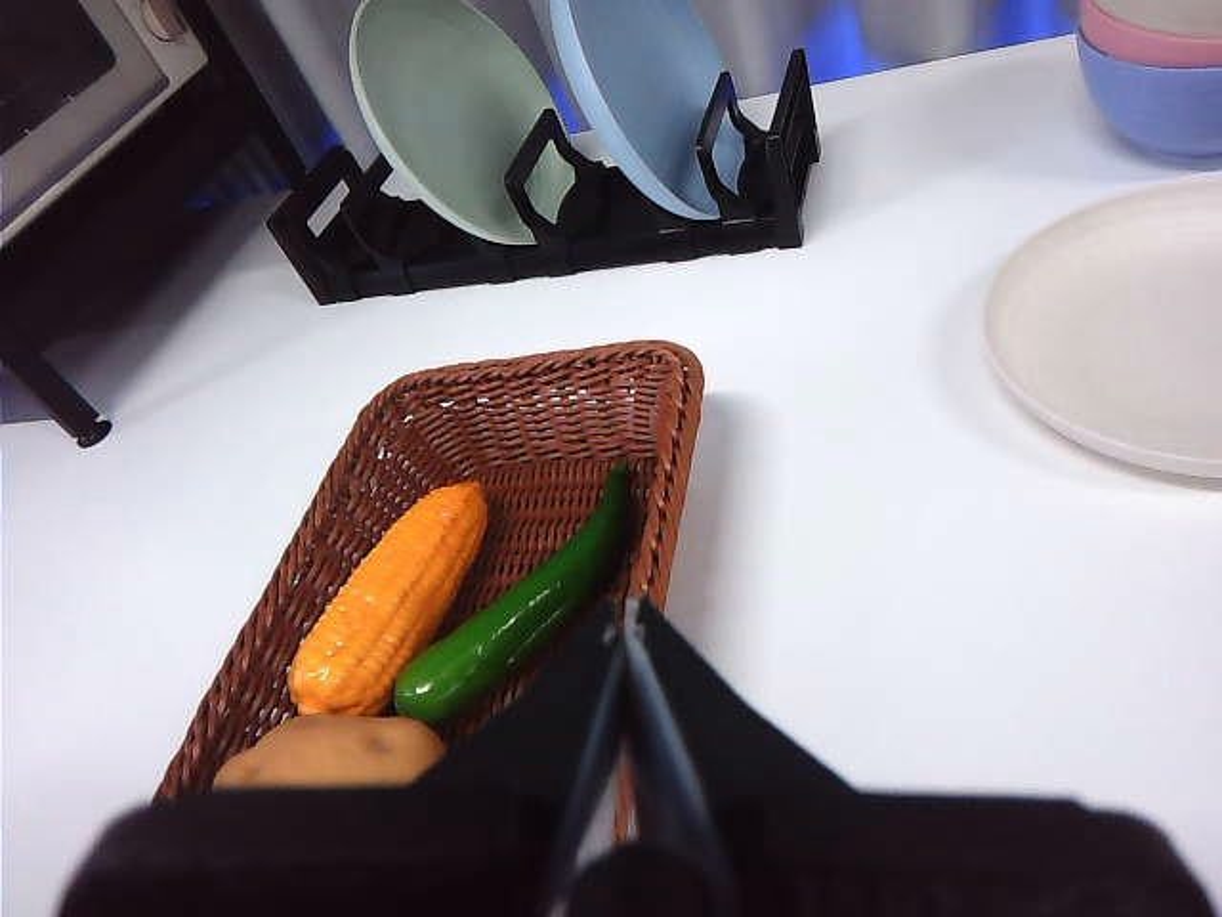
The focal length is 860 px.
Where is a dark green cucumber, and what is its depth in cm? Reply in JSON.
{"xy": [493, 640], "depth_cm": 36.9}
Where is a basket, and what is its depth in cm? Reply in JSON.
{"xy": [537, 428], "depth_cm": 47.6}
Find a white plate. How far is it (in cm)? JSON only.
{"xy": [1104, 306], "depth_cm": 44.7}
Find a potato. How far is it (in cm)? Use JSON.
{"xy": [319, 749], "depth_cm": 32.4}
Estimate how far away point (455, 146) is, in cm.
62.2
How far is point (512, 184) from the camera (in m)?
0.608
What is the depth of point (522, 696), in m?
0.099
